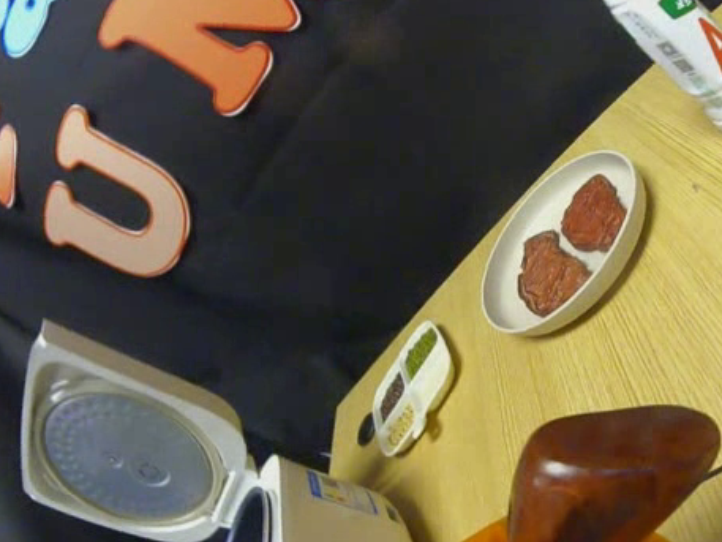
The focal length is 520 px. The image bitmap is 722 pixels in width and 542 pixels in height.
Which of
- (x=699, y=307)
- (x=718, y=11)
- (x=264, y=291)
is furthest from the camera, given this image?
(x=264, y=291)

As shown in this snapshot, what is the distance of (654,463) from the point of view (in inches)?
2.49

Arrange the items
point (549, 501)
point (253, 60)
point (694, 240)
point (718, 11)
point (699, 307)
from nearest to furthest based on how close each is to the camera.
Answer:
point (549, 501)
point (699, 307)
point (694, 240)
point (718, 11)
point (253, 60)

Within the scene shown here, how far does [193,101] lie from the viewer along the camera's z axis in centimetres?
68.6

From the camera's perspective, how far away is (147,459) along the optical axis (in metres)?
0.455

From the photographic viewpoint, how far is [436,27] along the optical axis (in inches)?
22.67

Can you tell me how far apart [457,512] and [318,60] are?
61.8 centimetres

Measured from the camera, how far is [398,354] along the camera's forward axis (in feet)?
2.290

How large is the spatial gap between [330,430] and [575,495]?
1.192 m

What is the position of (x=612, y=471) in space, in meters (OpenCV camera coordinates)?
(0.036, 0.036, 0.065)

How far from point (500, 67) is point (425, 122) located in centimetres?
13.1

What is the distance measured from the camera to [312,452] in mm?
1215

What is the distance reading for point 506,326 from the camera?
442 mm

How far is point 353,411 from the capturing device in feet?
2.726

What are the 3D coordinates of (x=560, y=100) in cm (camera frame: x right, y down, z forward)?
(25.1, -26.6, 60.8)

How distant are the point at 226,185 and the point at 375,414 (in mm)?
446

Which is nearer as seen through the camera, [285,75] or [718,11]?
[718,11]

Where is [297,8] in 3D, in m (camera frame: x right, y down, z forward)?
(-0.117, -0.379, 0.583)

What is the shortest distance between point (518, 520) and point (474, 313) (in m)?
0.514

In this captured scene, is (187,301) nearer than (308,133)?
No

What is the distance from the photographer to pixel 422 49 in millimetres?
597

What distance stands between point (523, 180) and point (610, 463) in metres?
0.687

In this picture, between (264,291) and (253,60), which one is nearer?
(253,60)
